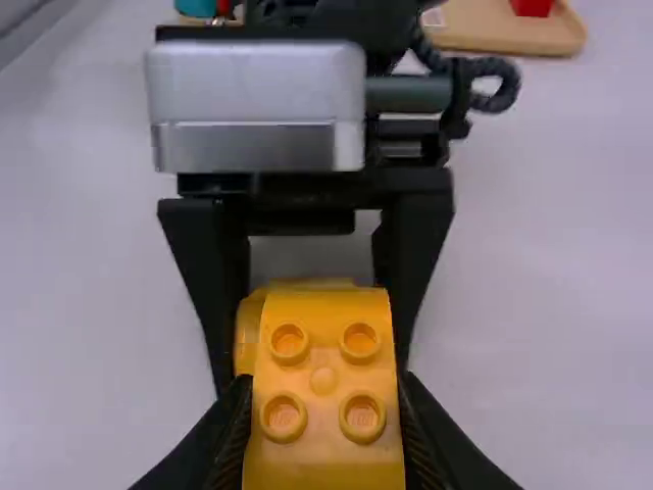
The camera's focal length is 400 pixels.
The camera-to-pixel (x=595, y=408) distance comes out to 0.163 metres.
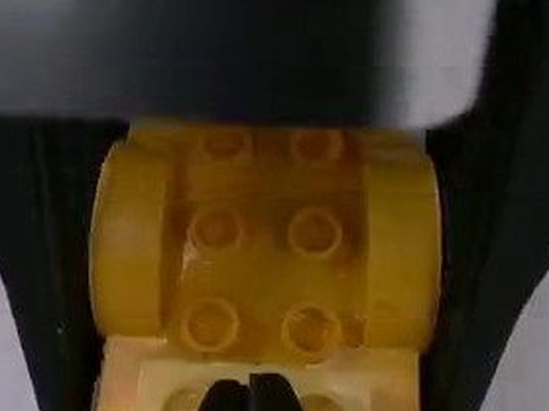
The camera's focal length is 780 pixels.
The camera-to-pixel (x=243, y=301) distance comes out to 0.113 metres.
